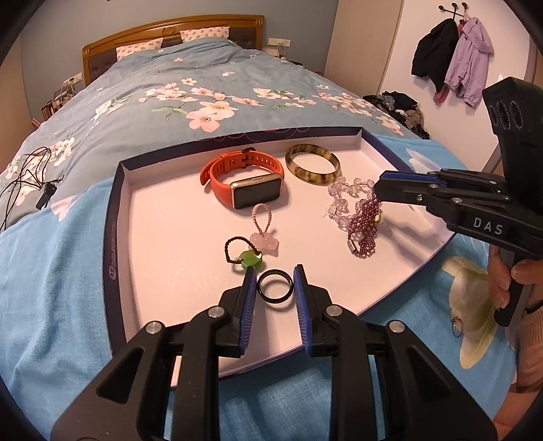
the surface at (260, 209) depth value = 17.3 cm.
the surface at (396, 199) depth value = 14.0 cm.
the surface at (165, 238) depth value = 14.4 cm.
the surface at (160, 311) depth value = 11.0 cm.
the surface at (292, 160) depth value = 21.1 cm.
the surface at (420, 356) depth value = 4.6 cm.
